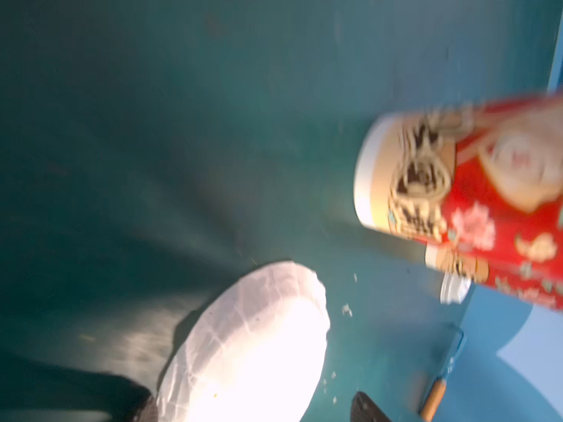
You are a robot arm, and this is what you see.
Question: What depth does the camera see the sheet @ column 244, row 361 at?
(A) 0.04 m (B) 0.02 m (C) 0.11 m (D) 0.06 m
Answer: C

